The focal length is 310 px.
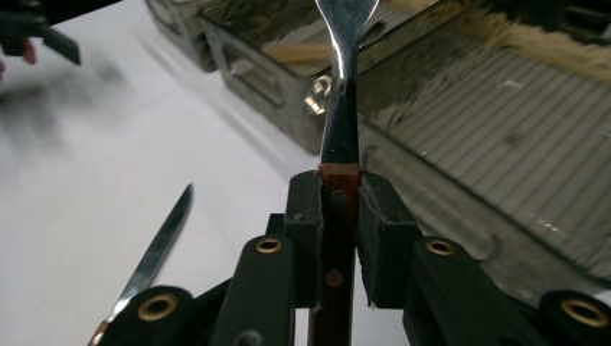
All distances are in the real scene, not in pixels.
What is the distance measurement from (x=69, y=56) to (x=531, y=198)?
43.8 centimetres

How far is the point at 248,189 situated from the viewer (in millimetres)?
246

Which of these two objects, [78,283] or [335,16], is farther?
[78,283]

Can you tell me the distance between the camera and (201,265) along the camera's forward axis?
211mm

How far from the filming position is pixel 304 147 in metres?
0.262

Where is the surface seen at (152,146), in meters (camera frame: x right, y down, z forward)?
(-0.142, -0.025, 0.290)

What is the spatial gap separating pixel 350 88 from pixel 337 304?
0.063 metres

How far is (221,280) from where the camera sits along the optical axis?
0.204m

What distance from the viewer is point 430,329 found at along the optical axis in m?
0.062

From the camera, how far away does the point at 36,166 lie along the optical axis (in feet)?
0.953

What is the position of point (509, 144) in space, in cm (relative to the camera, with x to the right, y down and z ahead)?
(16.1, -2.2, 24.5)

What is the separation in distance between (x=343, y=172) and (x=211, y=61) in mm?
307

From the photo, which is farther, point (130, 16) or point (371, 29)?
point (130, 16)

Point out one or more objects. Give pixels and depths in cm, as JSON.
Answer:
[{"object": "fork", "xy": [339, 144], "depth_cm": 9.5}]

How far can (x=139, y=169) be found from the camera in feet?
0.898

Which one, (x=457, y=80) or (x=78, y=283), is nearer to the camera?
(x=78, y=283)

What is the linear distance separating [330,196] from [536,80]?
0.987ft

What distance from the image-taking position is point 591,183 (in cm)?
21.8
